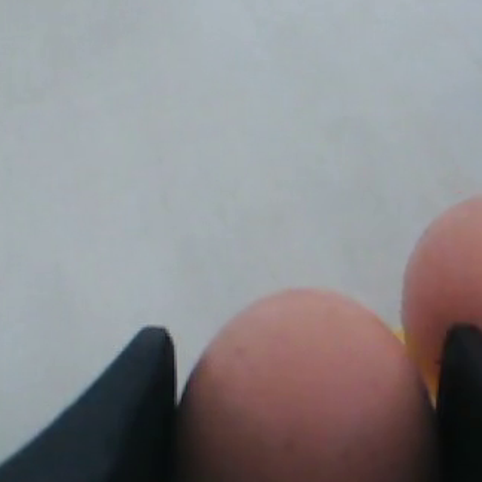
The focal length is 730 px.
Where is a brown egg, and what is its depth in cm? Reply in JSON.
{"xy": [307, 444], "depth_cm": 9.3}
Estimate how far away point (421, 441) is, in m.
0.100
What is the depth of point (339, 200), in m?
0.248
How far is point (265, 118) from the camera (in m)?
0.290
